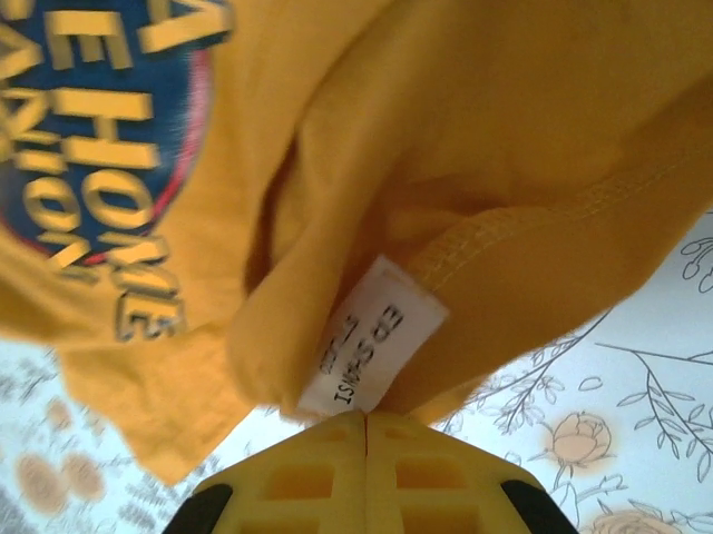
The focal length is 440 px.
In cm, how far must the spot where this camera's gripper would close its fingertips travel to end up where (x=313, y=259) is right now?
3.9

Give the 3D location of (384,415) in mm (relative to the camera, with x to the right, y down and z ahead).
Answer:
(5, 30, 88)

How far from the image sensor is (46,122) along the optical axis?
0.131 metres

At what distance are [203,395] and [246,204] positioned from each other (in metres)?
0.101

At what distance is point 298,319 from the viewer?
9.6cm

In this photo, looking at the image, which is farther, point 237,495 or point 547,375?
point 547,375

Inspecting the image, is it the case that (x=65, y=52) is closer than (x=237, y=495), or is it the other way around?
(x=237, y=495)

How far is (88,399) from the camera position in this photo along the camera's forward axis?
0.658 ft

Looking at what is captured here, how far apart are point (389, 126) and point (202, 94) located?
5.3 cm

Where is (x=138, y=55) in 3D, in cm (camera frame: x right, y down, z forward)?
(-5.9, -5.7, 11.5)

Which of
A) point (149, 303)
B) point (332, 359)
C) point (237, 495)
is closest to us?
point (237, 495)

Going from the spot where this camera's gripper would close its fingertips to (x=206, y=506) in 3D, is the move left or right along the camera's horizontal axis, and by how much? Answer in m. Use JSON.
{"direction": "left", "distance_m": 0.022}

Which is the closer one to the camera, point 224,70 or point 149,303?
point 224,70

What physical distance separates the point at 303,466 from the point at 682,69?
12.3 centimetres

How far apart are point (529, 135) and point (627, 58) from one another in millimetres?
28

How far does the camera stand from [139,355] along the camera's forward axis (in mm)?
189

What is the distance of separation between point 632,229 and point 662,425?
0.063 metres

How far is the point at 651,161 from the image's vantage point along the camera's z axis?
111 millimetres

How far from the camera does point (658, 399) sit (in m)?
0.128

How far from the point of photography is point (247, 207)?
0.129m

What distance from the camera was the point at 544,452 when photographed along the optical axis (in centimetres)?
14.3

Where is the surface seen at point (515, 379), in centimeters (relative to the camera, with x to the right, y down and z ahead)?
(5.1, 3.7, 14.2)

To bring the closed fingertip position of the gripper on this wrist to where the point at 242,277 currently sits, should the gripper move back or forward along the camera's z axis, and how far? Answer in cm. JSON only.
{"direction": "forward", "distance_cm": 4.5}

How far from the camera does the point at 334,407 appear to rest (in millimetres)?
100

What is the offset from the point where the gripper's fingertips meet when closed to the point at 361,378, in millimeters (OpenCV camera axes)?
(-1, -10, 6)

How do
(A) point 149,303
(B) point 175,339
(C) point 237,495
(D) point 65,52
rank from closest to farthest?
1. (C) point 237,495
2. (D) point 65,52
3. (A) point 149,303
4. (B) point 175,339
